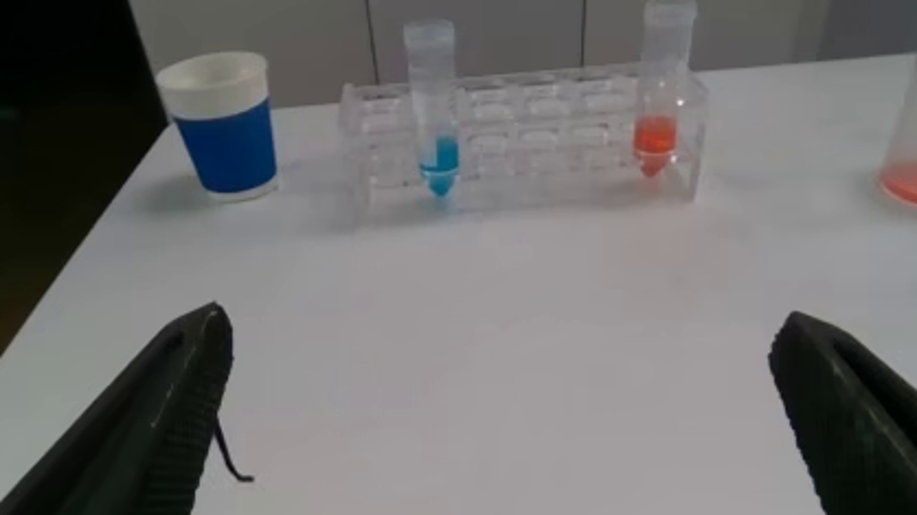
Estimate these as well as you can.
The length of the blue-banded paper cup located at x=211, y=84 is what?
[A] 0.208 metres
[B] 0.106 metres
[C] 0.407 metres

[B] 0.106 metres

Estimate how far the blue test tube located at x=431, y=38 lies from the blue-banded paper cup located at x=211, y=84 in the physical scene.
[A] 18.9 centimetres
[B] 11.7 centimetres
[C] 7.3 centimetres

[A] 18.9 centimetres

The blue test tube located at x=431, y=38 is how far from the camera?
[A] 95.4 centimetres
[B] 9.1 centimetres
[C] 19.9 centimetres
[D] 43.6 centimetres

[D] 43.6 centimetres

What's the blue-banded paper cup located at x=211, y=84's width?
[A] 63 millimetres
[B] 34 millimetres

[A] 63 millimetres

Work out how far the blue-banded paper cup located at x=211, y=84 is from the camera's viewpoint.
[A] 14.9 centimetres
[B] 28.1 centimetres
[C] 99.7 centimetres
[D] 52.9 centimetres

[D] 52.9 centimetres

